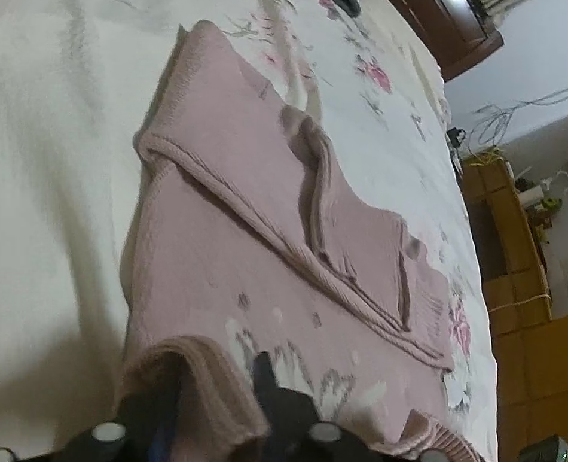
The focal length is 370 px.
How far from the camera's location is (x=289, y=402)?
0.085 m

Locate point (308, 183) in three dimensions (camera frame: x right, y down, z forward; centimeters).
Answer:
(2.3, -4.3, 33.4)

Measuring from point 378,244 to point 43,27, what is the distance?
0.357m

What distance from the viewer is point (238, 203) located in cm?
22.8

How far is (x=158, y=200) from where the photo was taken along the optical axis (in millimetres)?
177

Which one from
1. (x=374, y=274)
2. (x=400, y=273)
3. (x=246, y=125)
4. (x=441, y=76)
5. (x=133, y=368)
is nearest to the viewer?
(x=133, y=368)

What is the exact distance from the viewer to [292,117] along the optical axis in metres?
0.358

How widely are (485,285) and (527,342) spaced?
0.409 meters

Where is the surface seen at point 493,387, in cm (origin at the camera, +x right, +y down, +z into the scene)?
(52.3, 34.4, 72.3)

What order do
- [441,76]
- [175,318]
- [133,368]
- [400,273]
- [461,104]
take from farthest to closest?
[461,104]
[441,76]
[400,273]
[175,318]
[133,368]

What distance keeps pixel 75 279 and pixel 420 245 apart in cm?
47.5

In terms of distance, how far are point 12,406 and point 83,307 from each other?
0.048 metres

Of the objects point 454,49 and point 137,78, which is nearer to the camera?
point 137,78

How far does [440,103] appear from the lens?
138.6 cm

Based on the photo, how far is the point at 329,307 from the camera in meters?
0.286

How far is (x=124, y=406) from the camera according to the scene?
0.075 metres

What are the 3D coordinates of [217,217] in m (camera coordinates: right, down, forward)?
(-0.038, -0.008, 0.212)

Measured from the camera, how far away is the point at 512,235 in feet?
5.942

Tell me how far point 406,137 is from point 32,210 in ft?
2.426

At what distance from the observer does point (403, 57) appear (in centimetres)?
117.4

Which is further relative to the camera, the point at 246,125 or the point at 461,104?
the point at 461,104

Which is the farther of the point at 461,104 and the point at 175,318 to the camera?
the point at 461,104

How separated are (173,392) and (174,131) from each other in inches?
6.21
